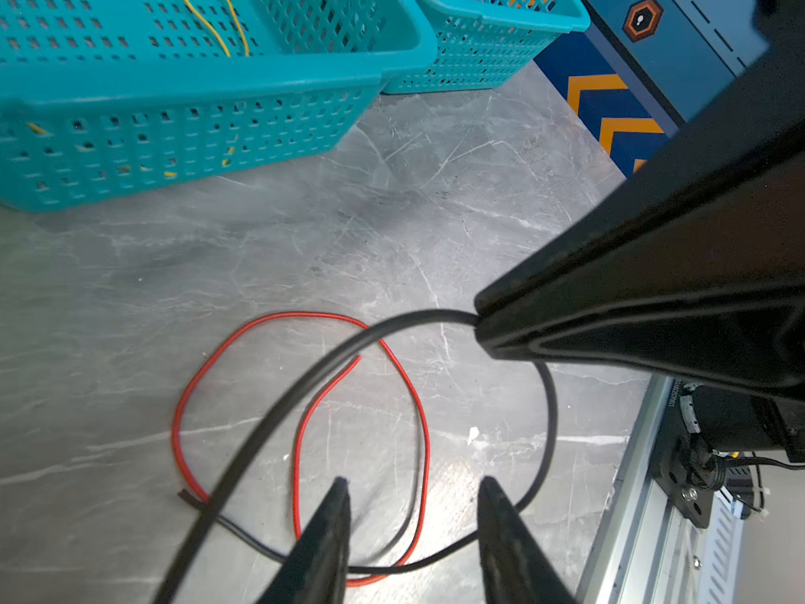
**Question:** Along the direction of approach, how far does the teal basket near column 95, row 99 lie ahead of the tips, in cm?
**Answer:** Close to 6.2 cm.

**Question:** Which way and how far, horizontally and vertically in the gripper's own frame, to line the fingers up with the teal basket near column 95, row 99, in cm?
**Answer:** The gripper should go 10.2 cm to the left and 9.3 cm up.

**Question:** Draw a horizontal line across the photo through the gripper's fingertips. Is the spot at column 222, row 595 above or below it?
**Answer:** In the photo, the spot at column 222, row 595 is below the gripper's fingertips.

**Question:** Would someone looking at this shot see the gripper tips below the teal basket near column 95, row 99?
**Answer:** Yes.

